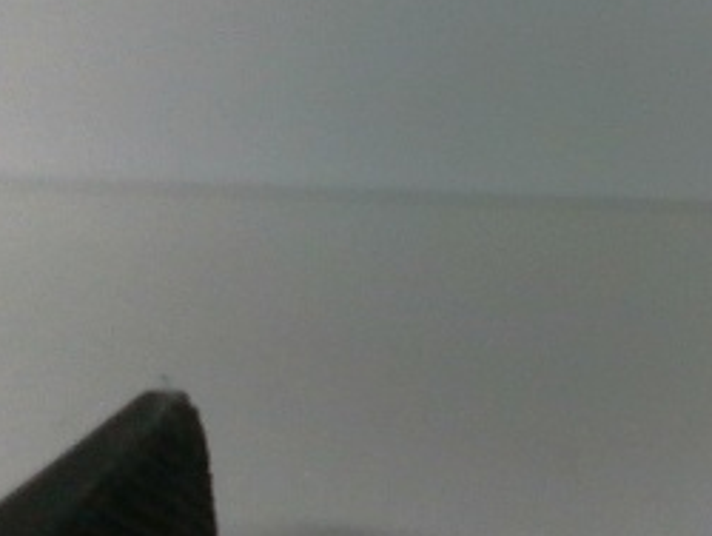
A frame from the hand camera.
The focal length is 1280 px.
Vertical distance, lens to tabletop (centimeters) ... 42.0
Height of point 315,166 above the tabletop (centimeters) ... 1.6
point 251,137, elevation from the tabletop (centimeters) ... 3.5
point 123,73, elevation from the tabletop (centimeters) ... 7.6
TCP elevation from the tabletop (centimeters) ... 31.7
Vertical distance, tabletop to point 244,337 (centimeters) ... 0.0
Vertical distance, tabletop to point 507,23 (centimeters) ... 10.5
